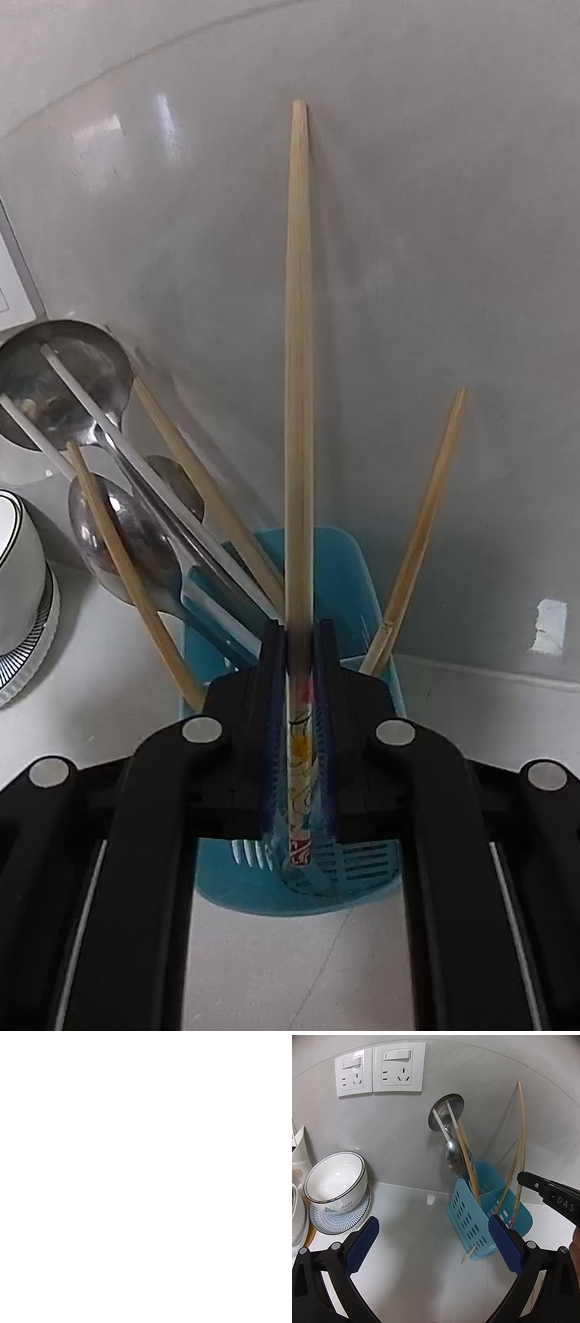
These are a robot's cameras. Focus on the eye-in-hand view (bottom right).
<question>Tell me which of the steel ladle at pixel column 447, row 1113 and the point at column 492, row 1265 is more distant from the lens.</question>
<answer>The point at column 492, row 1265 is farther.</answer>
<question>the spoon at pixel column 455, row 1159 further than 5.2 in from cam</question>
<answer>Yes</answer>
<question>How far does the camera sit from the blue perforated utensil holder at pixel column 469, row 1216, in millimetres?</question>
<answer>Approximately 229 mm.</answer>
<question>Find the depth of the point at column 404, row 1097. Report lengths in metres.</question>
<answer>0.196 m from the camera.</answer>
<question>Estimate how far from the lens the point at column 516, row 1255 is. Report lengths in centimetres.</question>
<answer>Estimated at 6.1 cm.</answer>
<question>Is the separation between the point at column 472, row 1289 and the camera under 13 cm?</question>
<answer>No</answer>
